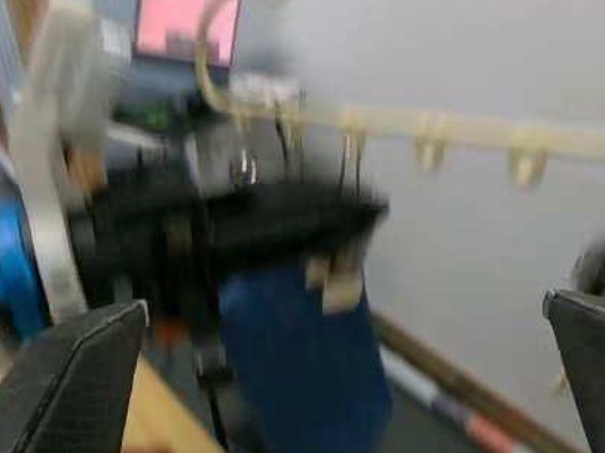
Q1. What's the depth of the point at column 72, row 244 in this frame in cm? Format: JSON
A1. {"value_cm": 17.5}

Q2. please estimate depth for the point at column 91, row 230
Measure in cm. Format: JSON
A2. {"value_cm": 17.9}

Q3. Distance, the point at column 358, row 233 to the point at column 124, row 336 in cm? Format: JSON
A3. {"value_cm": 11.9}

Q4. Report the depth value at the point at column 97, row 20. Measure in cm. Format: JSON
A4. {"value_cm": 16.7}

